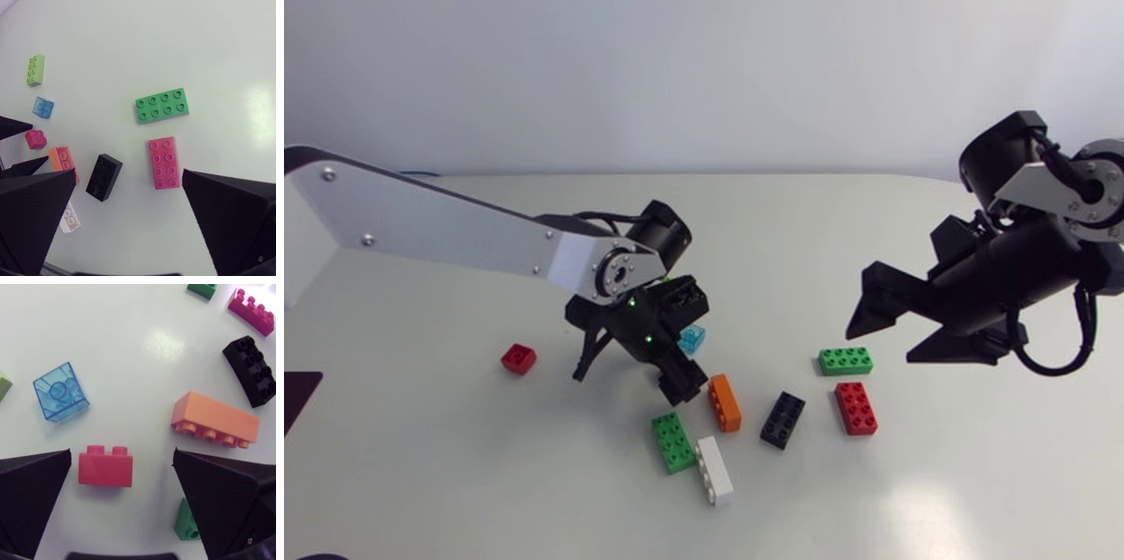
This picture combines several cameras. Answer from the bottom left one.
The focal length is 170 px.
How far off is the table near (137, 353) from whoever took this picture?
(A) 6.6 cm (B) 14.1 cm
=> (B)
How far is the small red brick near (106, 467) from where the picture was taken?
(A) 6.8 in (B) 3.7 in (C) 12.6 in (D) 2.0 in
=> (B)
